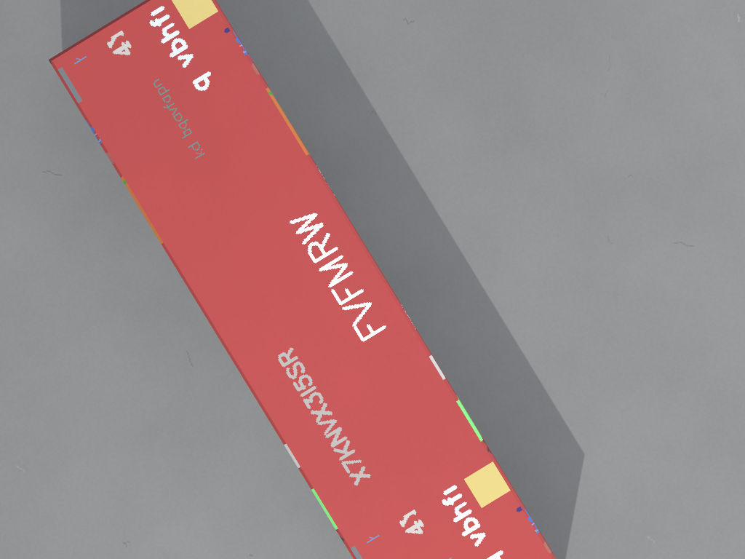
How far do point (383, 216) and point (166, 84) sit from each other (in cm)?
7.8

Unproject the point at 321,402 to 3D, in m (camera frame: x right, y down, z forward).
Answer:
(-0.014, 0.033, 0.777)

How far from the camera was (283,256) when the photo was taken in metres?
0.776

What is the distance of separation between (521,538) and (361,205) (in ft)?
0.350

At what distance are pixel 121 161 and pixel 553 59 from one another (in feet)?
0.419

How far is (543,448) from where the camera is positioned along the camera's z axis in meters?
0.813

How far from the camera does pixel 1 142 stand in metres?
0.812

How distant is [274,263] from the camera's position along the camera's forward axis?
0.776 meters

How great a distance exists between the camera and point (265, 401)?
0.777 m

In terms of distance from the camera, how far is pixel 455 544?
0.777 m

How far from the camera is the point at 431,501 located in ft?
2.550

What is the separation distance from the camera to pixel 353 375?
0.777 metres

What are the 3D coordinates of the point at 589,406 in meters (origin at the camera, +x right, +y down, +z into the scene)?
(0.062, 0.036, 0.813)

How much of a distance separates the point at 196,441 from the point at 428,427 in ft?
0.246

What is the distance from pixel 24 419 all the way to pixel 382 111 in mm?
134

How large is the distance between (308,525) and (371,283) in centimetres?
8.0

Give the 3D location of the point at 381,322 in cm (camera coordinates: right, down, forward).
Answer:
(0.2, 1.2, 77.6)

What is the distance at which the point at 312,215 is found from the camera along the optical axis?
77.6cm
